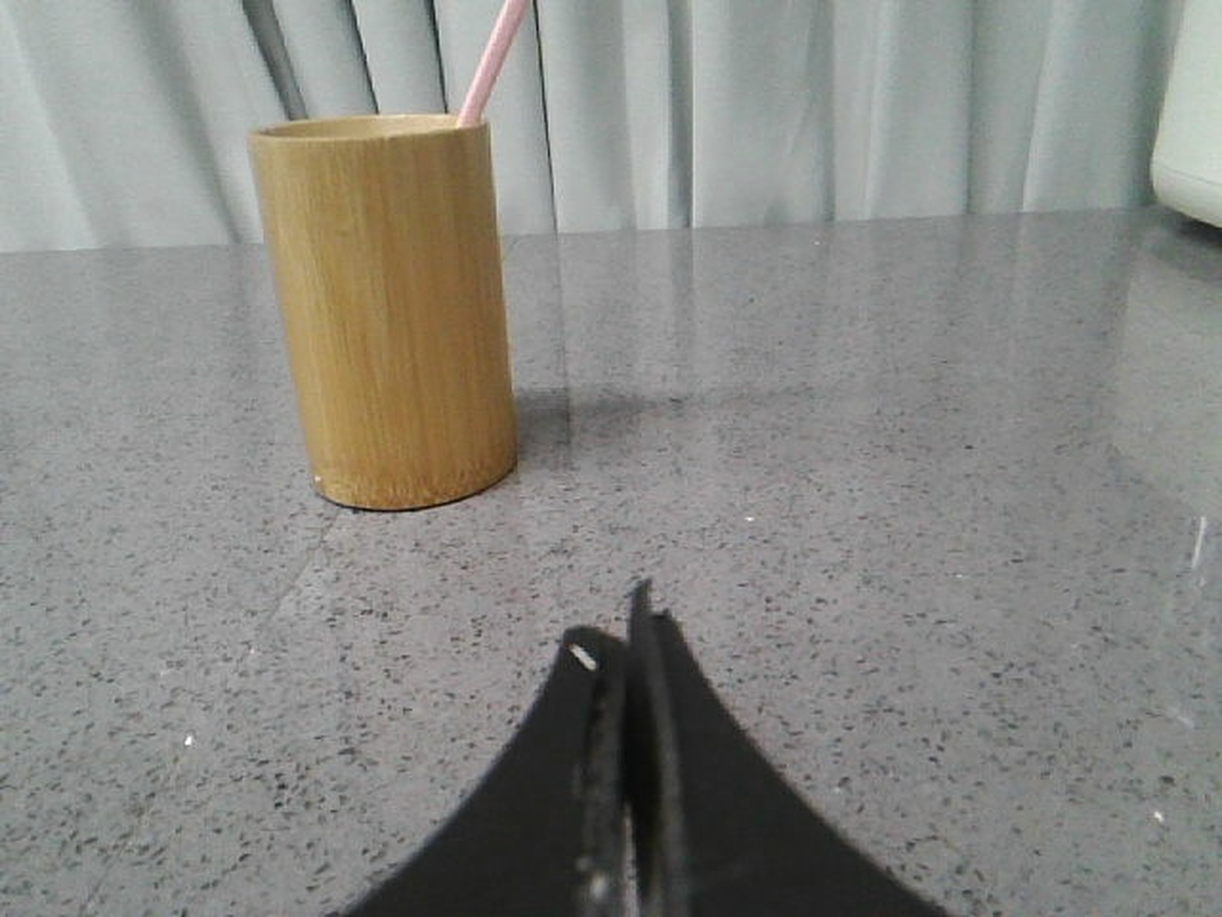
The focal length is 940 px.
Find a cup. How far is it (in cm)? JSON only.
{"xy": [379, 201], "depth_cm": 29.9}
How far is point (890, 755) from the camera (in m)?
0.220
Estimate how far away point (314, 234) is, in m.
0.304
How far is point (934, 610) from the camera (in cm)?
27.1
